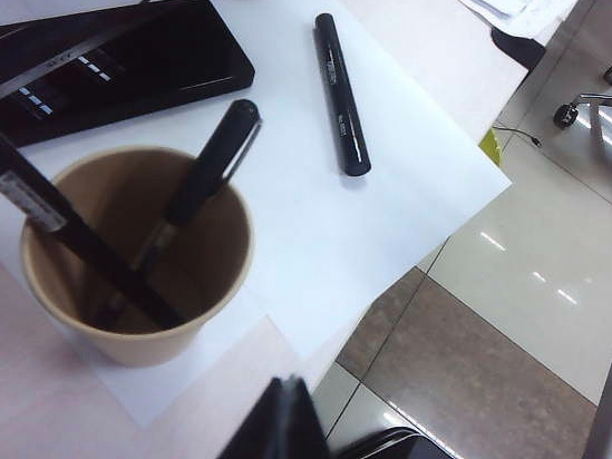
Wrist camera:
By how much, and which way, is the marker at (x=341, y=91) off to the side of the gripper? Use a full sentence.
=> The left/right displacement of the marker at (x=341, y=91) relative to the tool tip is 0.008 m to the right.
Give me the depth of the marker at (x=341, y=91). Use a full sentence.
=> The camera is separated from the marker at (x=341, y=91) by 0.352 m.
